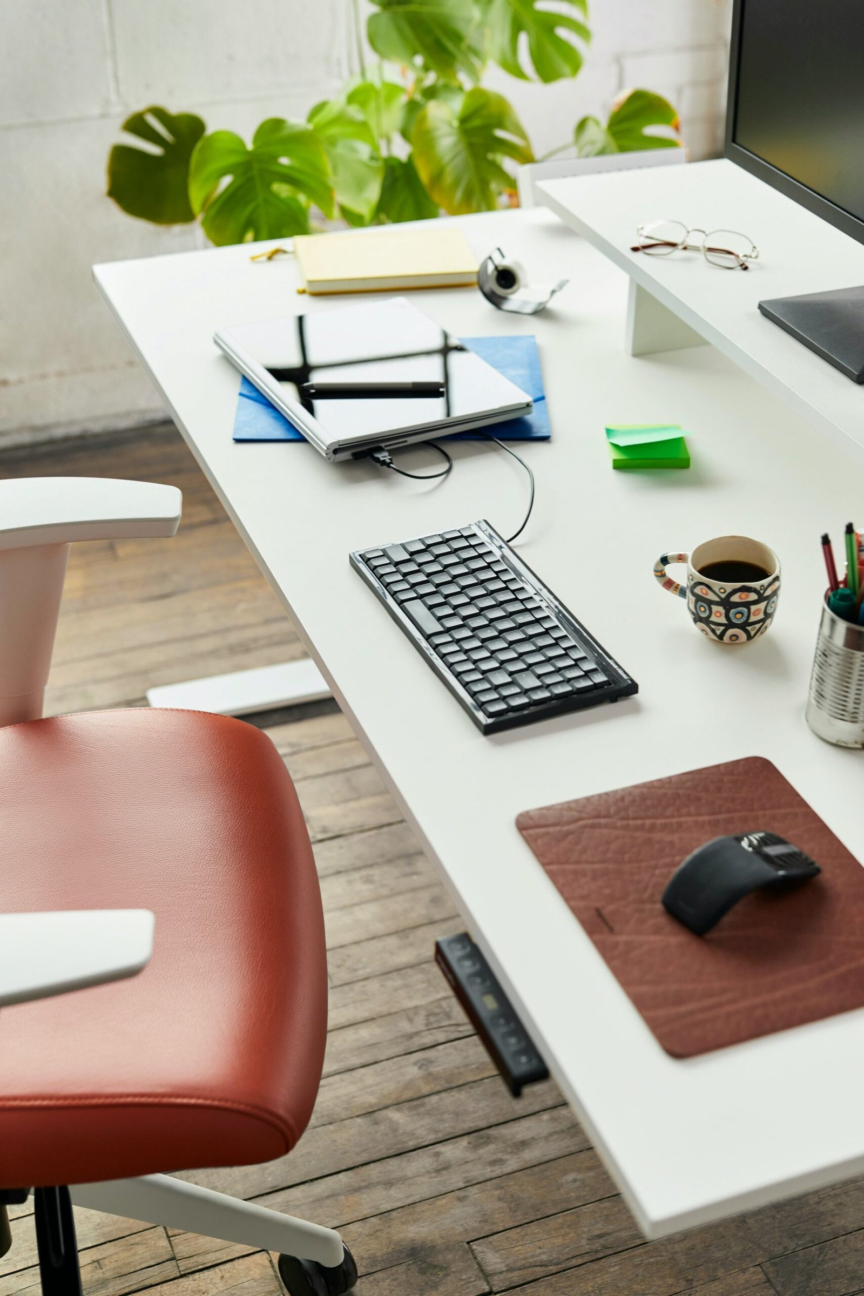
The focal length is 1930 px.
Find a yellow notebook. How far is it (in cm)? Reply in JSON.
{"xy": [386, 260], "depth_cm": 234.4}
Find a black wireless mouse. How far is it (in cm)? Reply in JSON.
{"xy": [732, 876], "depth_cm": 147.0}
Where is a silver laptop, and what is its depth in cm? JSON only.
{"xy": [369, 377], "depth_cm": 205.9}
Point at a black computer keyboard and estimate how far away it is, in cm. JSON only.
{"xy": [491, 627], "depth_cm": 172.9}
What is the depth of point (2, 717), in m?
1.889
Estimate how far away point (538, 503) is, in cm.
190.5
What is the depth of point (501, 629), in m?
1.724
